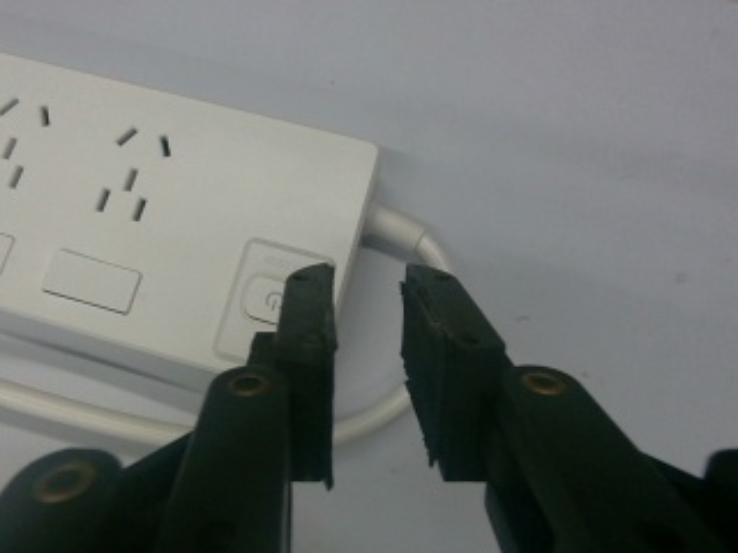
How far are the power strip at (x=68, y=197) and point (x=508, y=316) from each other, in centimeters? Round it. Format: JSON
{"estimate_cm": 15}

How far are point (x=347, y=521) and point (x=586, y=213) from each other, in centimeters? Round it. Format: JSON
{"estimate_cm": 14}

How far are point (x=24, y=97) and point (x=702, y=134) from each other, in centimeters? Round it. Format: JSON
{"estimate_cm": 25}

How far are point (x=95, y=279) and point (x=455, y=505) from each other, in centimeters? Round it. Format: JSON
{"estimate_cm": 14}

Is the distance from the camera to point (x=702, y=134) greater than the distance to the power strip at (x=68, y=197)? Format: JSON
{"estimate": true}

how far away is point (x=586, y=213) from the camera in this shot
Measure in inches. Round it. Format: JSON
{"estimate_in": 7}

